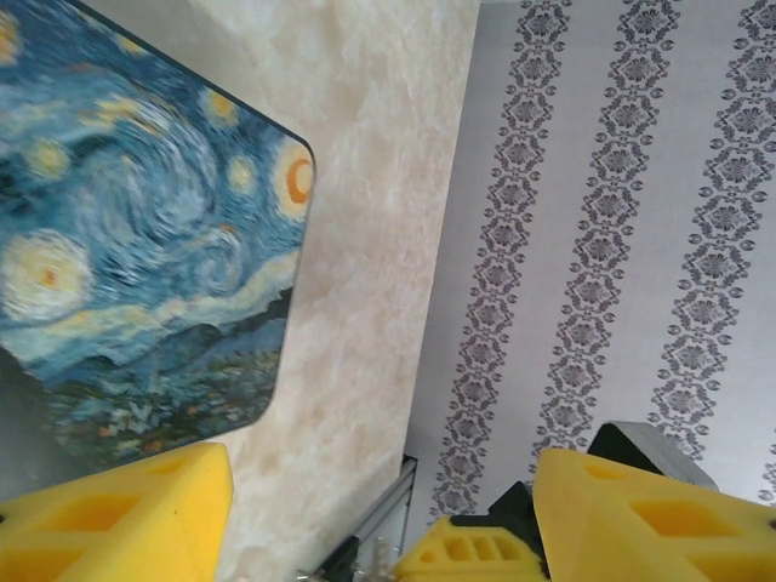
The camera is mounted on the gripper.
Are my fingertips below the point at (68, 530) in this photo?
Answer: no
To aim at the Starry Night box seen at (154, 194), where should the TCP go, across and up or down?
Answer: left by 7.0 cm, then up by 3.6 cm
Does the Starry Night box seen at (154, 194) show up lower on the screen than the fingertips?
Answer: no
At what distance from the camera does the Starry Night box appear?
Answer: 14.4 cm
